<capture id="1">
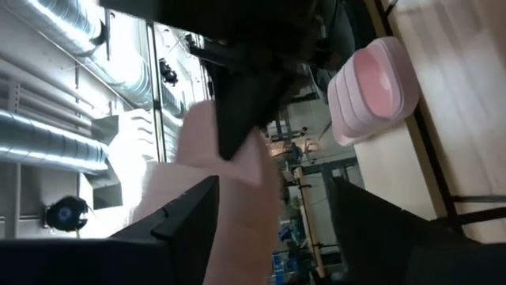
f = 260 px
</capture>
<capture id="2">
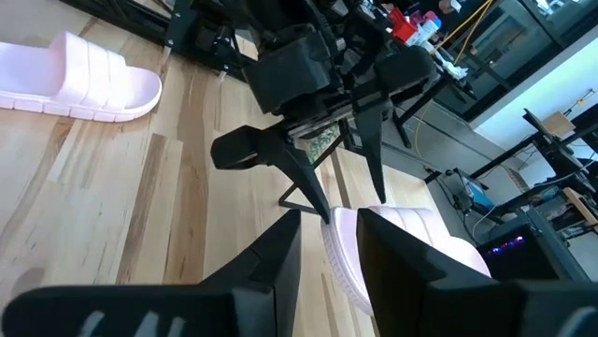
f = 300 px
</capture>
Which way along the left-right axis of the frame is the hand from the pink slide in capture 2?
right
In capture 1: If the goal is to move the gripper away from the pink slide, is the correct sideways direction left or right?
left
